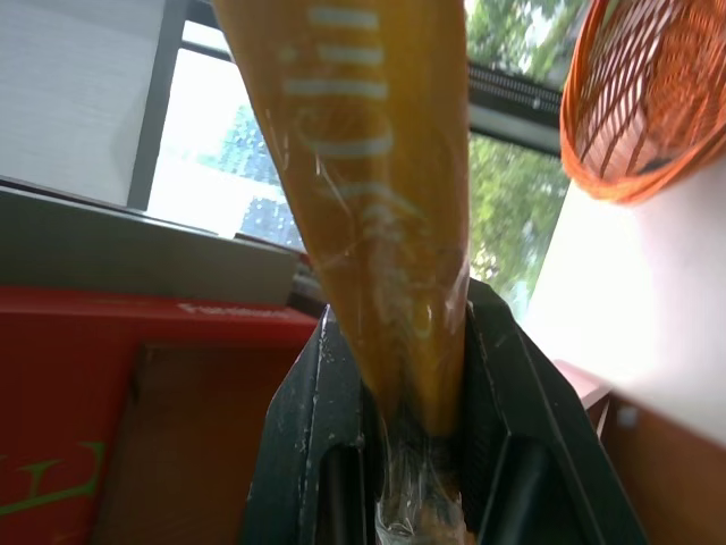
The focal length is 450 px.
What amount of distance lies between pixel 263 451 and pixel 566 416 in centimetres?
4.1

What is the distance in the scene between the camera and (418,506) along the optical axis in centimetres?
6.9

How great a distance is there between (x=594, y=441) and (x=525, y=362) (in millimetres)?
13

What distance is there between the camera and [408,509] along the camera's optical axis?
0.069 metres

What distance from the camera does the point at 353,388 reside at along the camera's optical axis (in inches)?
2.44

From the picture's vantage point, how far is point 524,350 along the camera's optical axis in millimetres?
65

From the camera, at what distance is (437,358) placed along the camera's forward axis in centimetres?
6.4

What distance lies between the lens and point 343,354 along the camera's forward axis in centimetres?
6.6

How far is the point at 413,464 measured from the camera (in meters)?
0.067

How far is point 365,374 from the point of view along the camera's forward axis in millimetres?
65

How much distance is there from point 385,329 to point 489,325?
1.6cm

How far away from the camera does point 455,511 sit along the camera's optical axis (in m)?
0.070

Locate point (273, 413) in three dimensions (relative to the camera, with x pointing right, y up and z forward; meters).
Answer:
(-0.012, -0.020, 0.062)

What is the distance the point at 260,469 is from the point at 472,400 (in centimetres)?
3.0

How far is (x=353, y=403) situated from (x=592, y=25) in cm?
55.1

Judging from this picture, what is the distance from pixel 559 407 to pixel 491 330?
1.4 centimetres

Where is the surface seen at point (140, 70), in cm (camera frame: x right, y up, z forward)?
(-41.0, 37.5, 81.2)

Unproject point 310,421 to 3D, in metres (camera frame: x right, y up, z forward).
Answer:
(-0.007, -0.020, 0.060)
